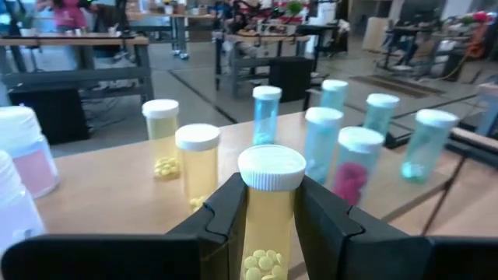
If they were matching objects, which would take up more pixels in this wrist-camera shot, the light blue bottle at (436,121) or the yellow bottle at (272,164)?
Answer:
The yellow bottle
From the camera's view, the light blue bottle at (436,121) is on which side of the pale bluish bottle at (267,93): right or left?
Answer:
Right
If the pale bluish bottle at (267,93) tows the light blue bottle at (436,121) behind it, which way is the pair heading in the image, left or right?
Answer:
Left
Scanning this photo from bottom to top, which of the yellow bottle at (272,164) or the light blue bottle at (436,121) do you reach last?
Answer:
The light blue bottle
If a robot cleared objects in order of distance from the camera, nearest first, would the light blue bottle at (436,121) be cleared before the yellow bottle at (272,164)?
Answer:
No
